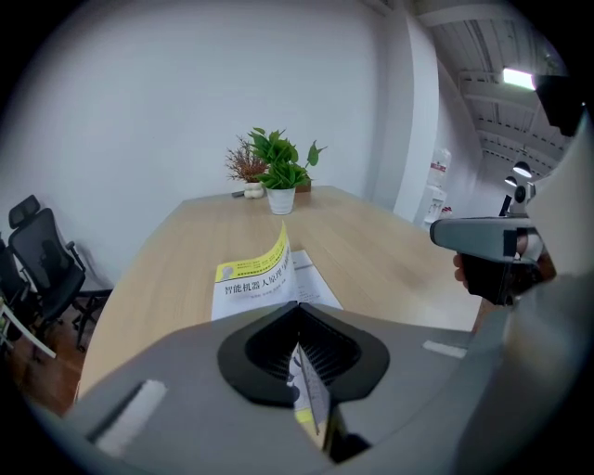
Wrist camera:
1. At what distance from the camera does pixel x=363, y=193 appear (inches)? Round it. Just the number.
46
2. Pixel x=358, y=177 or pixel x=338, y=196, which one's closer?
pixel x=338, y=196
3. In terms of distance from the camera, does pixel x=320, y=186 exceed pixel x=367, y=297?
Yes
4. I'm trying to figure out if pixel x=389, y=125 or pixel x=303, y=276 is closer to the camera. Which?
pixel x=303, y=276
